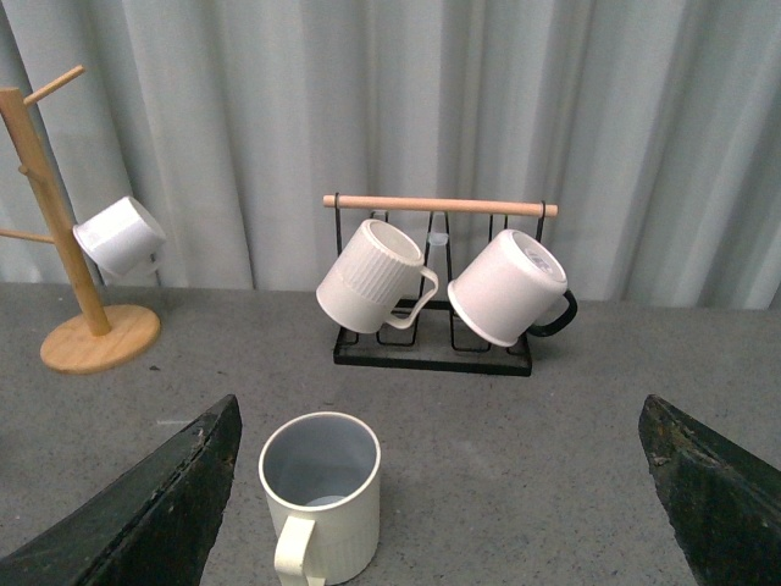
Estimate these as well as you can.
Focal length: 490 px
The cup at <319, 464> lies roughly 0.31 m from the fingertips.
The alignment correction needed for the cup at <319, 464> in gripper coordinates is 0.07 m to the left and 0.24 m down.
